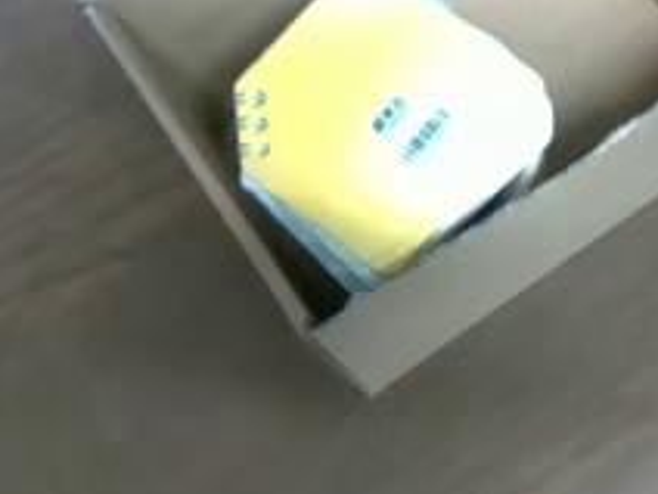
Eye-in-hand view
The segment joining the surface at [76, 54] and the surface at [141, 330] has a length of 12.9 cm.
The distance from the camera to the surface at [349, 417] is 38.1 cm.
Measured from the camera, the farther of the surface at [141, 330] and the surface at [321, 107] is the surface at [141, 330].
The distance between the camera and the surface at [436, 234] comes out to 29.9 cm.
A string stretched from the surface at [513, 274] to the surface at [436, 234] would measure 6.6 cm.
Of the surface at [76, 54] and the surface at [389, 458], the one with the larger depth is the surface at [76, 54].
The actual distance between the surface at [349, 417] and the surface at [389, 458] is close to 2.2 cm.
